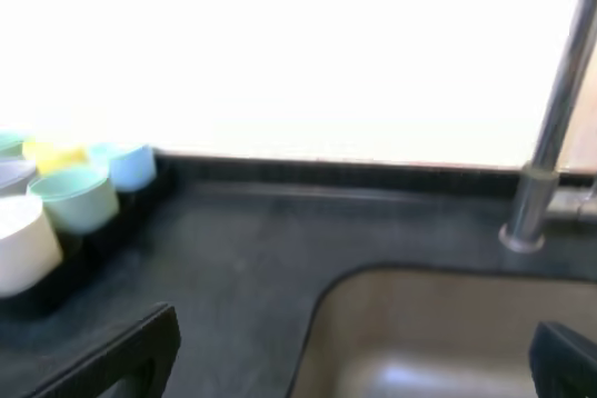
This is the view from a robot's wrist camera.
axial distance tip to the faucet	261mm
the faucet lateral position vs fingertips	190mm right
